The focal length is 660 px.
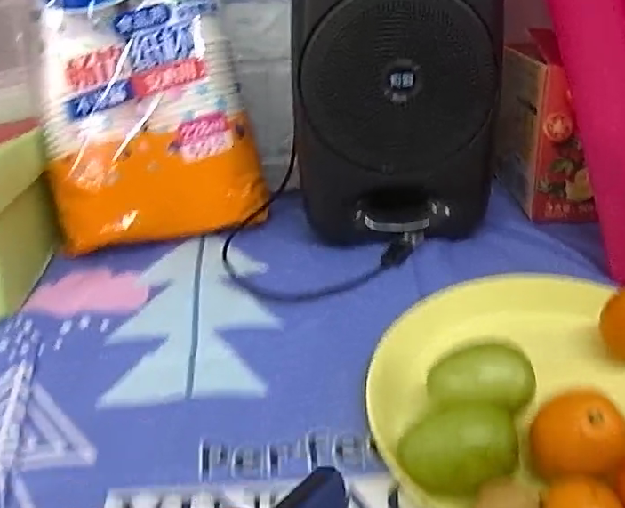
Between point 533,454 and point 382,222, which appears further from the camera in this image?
point 382,222

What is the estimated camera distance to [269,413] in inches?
12.22

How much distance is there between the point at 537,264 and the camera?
0.40 metres

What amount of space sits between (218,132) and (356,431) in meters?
0.23

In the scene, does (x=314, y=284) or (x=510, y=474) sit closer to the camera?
(x=510, y=474)

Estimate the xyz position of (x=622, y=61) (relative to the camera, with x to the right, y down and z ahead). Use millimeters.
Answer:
(164, -110, 326)

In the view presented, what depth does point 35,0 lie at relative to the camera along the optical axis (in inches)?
15.44

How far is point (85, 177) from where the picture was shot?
1.378 ft

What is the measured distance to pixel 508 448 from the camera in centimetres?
24.3

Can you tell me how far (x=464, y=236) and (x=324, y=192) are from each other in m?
0.10

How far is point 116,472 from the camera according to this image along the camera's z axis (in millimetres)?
280

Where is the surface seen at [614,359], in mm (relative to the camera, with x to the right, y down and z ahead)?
(156, 54, 315)

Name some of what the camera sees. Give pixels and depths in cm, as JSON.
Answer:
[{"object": "black speaker", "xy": [398, 63], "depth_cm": 38.1}, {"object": "blue-clothed table", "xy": [23, 446], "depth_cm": 29.5}, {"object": "small tan fruit", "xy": [508, 505], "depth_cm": 22.7}]

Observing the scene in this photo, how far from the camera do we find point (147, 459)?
11.29 inches

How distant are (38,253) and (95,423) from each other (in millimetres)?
163

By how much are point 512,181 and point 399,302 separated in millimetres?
161

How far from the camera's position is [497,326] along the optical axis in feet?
1.13

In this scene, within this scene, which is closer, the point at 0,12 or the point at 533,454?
the point at 533,454
